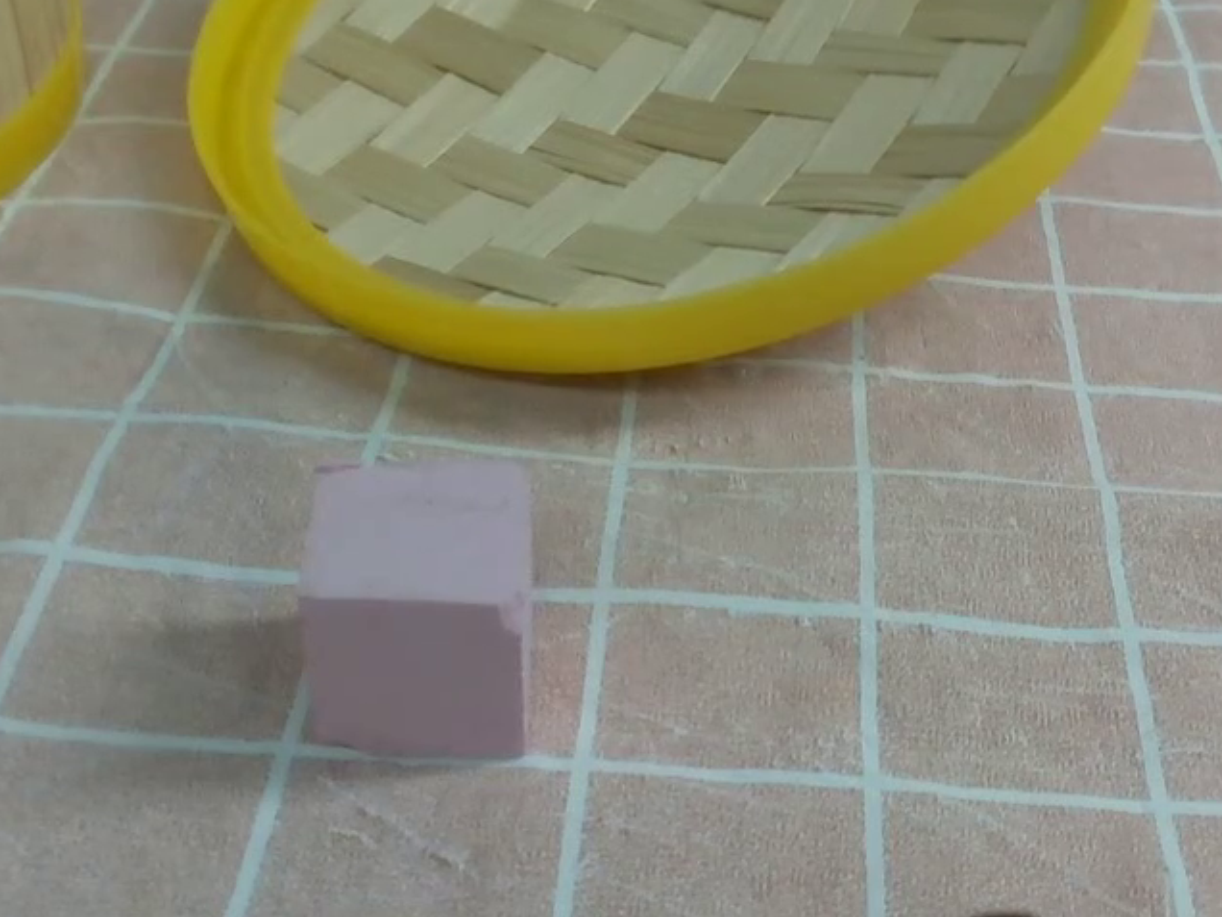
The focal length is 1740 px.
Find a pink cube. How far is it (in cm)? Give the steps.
Position in the image: (419, 562)
Opposite edges: (415, 464), (415, 754)
Size in pixels = 754 - 464 = 290 px
Real size ~ 4.7 cm
Distance = focal length * real size / size in pixels = 1740 * 4.7 / 290 = 28.2 cm
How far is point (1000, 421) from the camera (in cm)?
36.4
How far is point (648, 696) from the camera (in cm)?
29.9
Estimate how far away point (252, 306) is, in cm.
37.6
